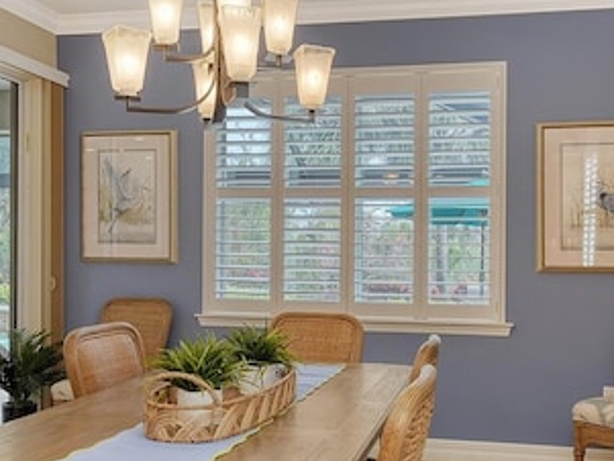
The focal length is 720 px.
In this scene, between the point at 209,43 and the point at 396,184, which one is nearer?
the point at 209,43

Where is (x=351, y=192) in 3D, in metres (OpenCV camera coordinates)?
(0.27, -0.22, 4.29)

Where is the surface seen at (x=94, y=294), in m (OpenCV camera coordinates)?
(-1.39, 0.43, 4.73)

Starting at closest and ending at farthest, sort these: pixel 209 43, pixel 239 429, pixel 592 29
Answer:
pixel 239 429 → pixel 209 43 → pixel 592 29

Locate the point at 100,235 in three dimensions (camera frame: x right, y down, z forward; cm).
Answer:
(-134, 4, 471)

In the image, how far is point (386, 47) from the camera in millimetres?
4299

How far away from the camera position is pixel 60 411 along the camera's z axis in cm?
206

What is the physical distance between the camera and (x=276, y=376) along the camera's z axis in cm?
216

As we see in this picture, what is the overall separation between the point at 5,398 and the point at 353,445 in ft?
11.9

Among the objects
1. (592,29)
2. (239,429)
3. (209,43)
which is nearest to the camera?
(239,429)

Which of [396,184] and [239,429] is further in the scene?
[396,184]

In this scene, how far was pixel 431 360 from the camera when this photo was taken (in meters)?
2.15

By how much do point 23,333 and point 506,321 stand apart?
2.92 m

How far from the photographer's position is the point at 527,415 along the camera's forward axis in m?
4.02

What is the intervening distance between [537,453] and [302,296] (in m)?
1.62

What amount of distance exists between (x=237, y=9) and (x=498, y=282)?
2470mm

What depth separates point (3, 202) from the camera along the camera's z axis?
176 inches

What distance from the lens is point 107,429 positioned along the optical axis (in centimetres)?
184

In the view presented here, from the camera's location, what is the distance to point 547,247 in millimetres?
4019

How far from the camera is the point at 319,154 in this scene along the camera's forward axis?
4.36 metres

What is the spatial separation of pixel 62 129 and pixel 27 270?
3.08ft

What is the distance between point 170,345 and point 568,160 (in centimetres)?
265
